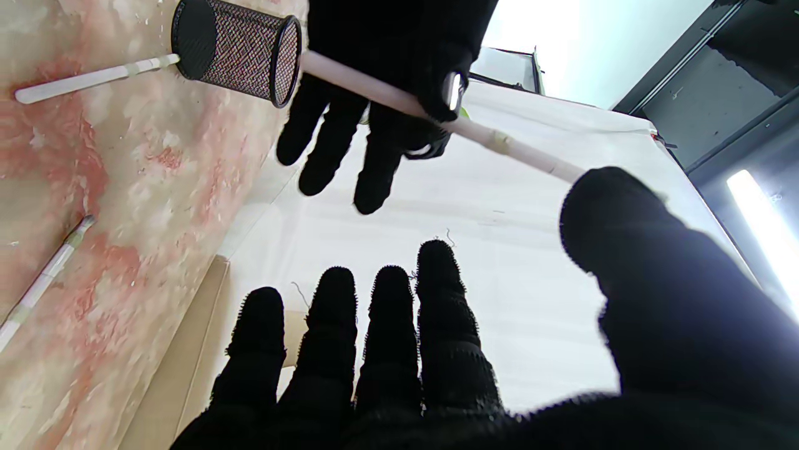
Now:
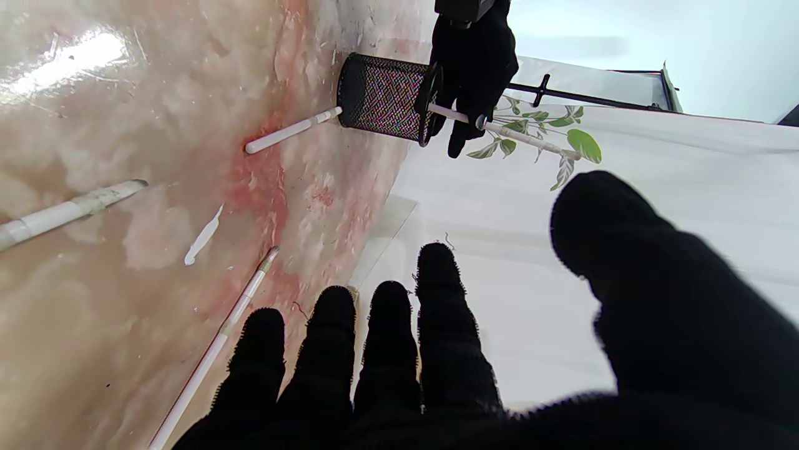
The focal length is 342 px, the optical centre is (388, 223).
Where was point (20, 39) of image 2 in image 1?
out of view
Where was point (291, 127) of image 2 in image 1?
[94, 74]
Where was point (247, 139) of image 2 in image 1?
[18, 85]
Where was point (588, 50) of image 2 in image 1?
hidden
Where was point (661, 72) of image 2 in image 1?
[533, 55]
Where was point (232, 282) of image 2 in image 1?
[22, 259]
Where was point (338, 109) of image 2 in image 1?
[173, 57]
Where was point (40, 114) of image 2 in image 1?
out of view
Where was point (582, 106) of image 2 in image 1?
hidden
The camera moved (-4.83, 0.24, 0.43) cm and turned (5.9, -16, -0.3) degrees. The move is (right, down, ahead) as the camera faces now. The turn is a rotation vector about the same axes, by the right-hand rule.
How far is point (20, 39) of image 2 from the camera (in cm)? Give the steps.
Same point in image 1: out of view, so can't triangulate
Depth by eye ≈ 11.1 cm
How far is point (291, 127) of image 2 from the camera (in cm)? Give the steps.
Same point in image 1: (94, 74)
Lens distortion: small
Corrected for the turn = (94, 74) rotated by (-5.9, 16, 0.3) degrees = (238, 134)
Disparity in x = 238 - 291 = -53 px
Pixels from centre = 238 - 388 = -150 px
Depth = (focal length · move right - pixels from centre · move ahead) / disparity = (342 · (-4.83) - (-150) · 0.43) / (-53) = (-1651.86 - (-64.5)) / (-53) = -1587.36 / (-53) = 30.0 cm
